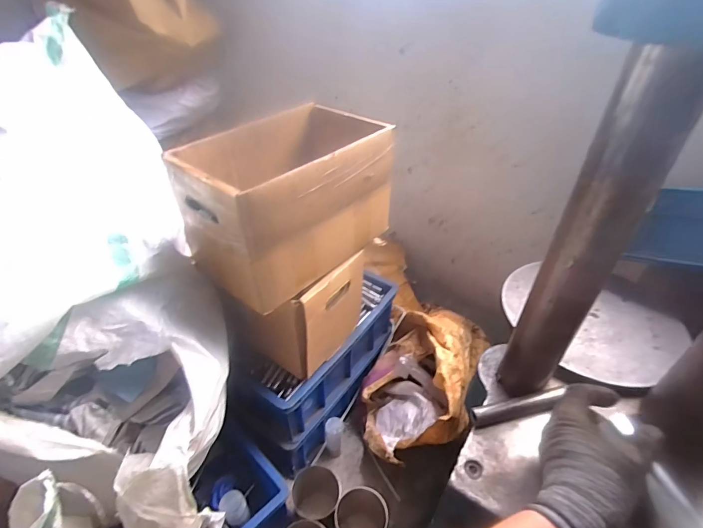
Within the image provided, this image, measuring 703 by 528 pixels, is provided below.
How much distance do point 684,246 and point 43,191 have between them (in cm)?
101.6

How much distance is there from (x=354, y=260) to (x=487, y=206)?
52.5cm

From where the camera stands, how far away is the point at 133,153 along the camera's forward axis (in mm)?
845

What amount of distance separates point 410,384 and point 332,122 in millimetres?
602

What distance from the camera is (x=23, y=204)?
0.562 meters

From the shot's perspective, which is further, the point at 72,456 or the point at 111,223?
the point at 111,223

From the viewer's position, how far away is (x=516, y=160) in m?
0.938

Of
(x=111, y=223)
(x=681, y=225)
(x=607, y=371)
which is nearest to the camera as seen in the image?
(x=607, y=371)

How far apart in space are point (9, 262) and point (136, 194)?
0.360 metres

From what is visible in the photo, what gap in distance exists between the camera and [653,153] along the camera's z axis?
0.310m

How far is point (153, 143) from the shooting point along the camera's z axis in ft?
2.941

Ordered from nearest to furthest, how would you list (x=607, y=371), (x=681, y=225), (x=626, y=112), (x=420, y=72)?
(x=626, y=112), (x=607, y=371), (x=681, y=225), (x=420, y=72)

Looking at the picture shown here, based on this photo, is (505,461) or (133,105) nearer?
(505,461)

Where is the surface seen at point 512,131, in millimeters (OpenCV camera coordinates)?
(382, -314, 910)

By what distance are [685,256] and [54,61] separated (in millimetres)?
1112

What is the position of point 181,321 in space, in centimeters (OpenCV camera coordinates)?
(-24.9, 8.3, 56.1)

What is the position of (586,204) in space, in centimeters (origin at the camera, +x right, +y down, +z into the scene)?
(22.1, -5.5, 36.0)

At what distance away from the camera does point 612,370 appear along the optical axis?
528 mm

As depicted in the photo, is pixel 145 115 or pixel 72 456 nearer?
pixel 72 456

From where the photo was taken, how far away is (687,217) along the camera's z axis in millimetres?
587

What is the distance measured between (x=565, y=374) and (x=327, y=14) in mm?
980

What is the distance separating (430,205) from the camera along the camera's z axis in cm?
113.9

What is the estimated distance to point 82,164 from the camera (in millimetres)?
727
